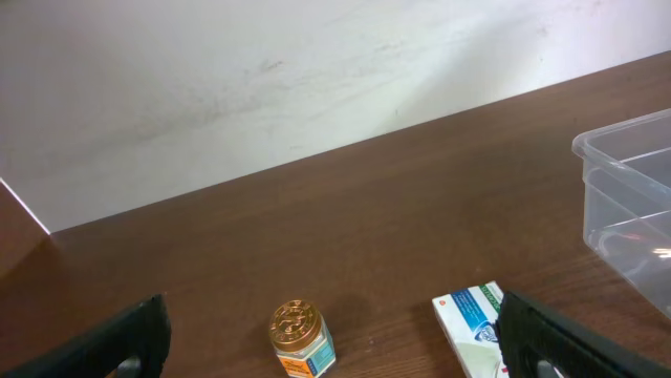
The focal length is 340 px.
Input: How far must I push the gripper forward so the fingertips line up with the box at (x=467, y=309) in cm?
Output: 11.2 cm
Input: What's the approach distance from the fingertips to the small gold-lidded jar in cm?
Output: 9.4 cm
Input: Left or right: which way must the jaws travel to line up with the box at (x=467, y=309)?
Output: right
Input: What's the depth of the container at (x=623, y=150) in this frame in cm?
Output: 26.7 cm
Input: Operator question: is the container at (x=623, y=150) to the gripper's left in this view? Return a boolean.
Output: false
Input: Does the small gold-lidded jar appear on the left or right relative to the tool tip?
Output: left
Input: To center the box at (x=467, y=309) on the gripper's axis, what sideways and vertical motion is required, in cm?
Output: right: 9.5 cm, down: 11.3 cm
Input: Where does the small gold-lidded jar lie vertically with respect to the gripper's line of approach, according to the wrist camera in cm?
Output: down: 12.4 cm
